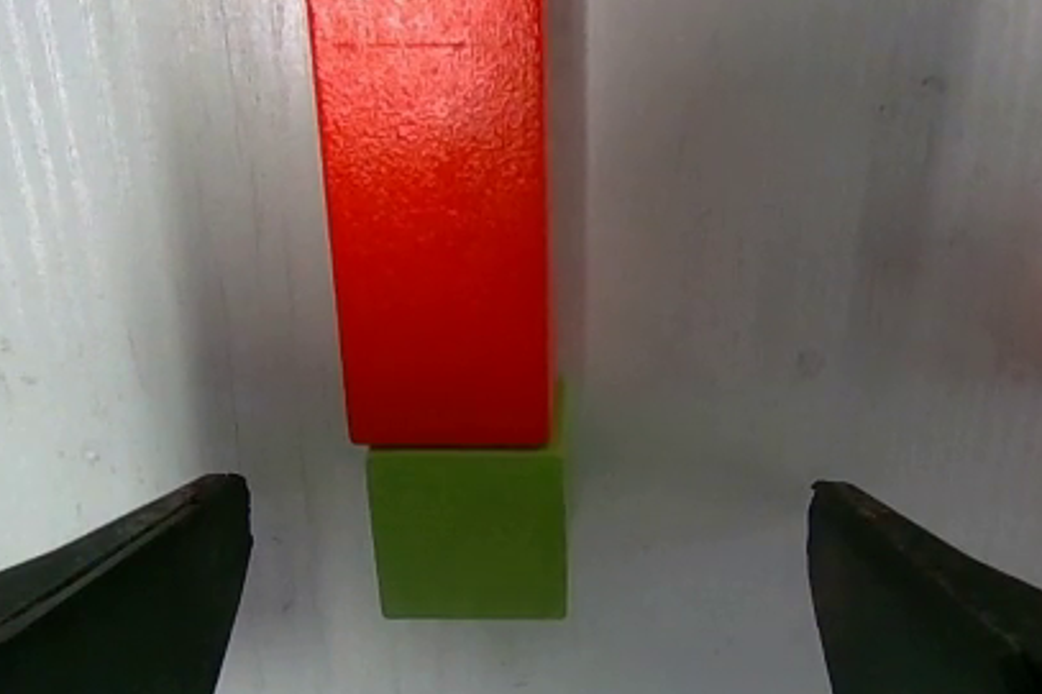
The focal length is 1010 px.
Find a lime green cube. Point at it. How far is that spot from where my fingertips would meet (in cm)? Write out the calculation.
Where the fingertips would meet: at (522, 505), depth ≈ 14.9 cm
Lime green cube: at (467, 531), depth ≈ 12.8 cm
Forward = object depth − fingertip depth = 12.8 − 14.9 = -2.1 cm
Right of the fingertips ≈ -0.6 cm
Down from the fingertips ≈ 0.1 cm
Straight-line distance = √(forward² + right² + down²) = √((-2.1)² + (-0.6)² + 0.1²) = 2.2 cm
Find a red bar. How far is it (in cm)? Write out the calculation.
Pixel: (423, 101)
Edges: (319, 109), (544, 105)
Apparent size = √((544 − 319)² + (109 − 105)²) = 225 px
Real size ≈ 2.4 cm
Depth = focal length × real size / apparent size = 1010 × 2.4 / 225 = 10.8 cm
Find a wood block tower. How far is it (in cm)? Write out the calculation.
Pixel: (431, 359)
Edges: (327, 195), (547, 187)
Apparent size = √((547 − 327)² + (195 − 187)²) = 220 px
Real size ≈ 2.5 cm
Depth = focal length × real size / apparent size = 1010 × 2.5 / 220 = 11.5 cm
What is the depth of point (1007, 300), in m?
0.140
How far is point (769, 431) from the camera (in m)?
0.149
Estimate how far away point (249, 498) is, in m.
0.155
